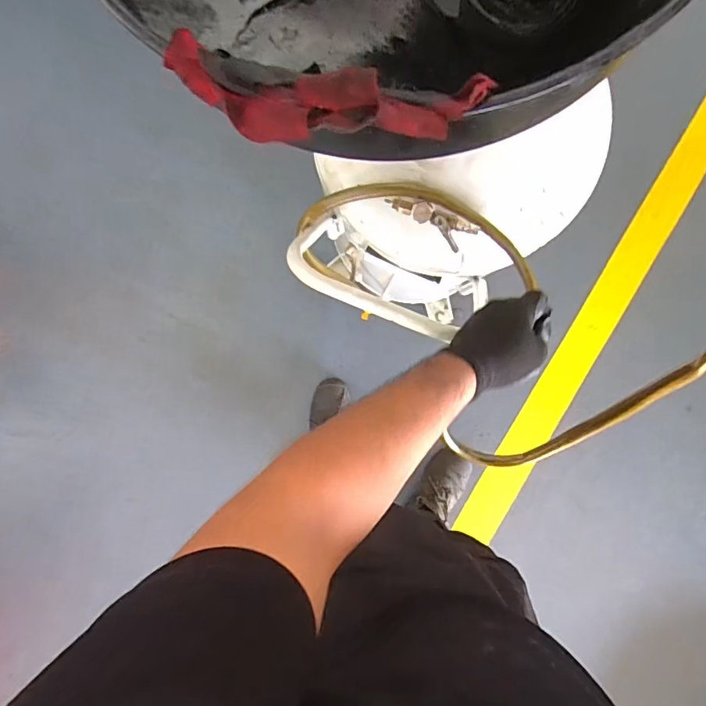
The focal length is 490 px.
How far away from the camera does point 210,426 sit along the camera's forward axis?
1260 mm

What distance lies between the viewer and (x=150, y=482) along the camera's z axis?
1.258m

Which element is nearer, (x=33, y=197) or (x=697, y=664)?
(x=697, y=664)

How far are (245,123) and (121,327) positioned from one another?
48.91 inches

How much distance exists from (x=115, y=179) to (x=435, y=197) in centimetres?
118.0

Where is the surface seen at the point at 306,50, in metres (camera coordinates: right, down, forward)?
(-0.034, -0.224, 0.362)

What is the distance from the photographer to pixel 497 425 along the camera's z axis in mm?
1295

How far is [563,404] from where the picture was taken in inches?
53.50

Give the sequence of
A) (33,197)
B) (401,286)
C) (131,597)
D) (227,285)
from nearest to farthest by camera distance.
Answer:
(131,597)
(401,286)
(227,285)
(33,197)

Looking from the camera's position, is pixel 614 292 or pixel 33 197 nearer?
pixel 614 292

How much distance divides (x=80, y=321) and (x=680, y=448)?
5.402 feet

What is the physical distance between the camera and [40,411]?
4.363ft

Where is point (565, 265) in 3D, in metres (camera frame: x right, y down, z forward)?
(0.593, -0.243, 1.364)

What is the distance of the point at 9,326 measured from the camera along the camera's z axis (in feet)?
4.489

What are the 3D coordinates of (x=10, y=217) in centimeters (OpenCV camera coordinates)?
(-100.3, -39.7, 143.3)

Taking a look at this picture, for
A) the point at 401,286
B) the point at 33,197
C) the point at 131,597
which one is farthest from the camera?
the point at 33,197

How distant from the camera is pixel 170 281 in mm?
1345

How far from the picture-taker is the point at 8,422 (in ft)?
4.361

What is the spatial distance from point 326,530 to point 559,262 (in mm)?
1267

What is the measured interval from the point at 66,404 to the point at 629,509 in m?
1.540

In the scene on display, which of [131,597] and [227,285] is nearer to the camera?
[131,597]

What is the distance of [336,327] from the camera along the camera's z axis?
4.175 feet

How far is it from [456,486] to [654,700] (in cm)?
77.8
